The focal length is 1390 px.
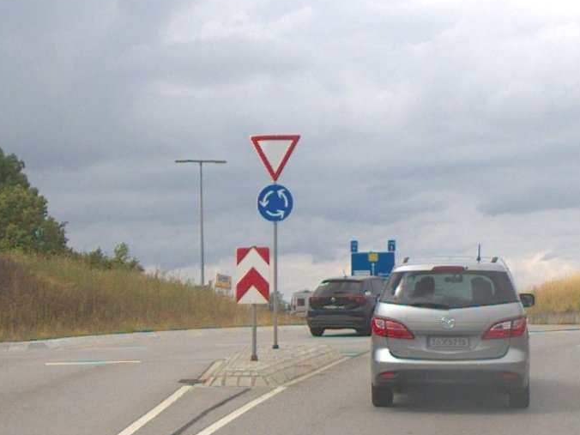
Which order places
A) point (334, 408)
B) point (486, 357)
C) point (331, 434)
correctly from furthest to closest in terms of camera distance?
point (334, 408)
point (486, 357)
point (331, 434)

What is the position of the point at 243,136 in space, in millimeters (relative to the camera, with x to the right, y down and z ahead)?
(-740, -1219, 22198)

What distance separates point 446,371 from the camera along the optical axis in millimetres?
14161

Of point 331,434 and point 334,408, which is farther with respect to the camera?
point 334,408

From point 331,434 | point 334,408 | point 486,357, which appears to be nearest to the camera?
point 331,434

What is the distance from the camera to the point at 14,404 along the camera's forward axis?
16.3 m

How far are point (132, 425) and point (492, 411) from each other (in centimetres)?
399

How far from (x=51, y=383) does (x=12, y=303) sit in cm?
2211

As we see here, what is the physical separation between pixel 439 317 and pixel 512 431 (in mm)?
1492

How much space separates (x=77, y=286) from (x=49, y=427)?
31018 millimetres

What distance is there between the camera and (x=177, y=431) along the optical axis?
13439mm

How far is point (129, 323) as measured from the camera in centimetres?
4209

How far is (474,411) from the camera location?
15.1 meters

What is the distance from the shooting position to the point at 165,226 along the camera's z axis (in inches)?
770

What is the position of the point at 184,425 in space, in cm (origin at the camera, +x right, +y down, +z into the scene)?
(-105, 199, 1389)

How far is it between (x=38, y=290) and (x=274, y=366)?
24.8 m

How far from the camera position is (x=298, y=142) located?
22223 millimetres

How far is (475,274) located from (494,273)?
0.22 metres

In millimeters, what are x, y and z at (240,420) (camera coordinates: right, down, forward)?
(-517, 2015, 14378)

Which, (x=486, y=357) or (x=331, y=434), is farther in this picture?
(x=486, y=357)

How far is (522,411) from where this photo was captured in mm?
14543

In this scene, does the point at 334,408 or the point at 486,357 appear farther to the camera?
the point at 334,408

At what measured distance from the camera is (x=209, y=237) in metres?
19.6
